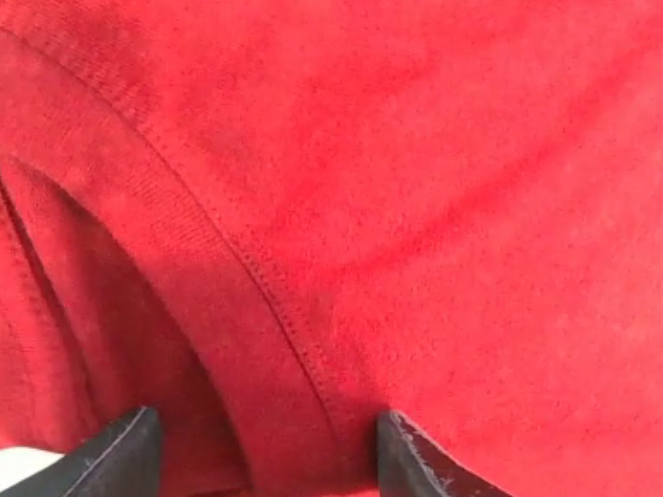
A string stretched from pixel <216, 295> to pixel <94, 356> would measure 2.8 centimetres.
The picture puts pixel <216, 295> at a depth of 12.6 centimetres.
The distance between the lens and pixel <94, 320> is 12.8 centimetres.
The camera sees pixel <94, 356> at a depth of 12.9 centimetres.
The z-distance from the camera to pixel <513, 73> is 14.3 centimetres.
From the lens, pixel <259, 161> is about 12.7 centimetres away.
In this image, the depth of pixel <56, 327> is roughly 12.6 centimetres.
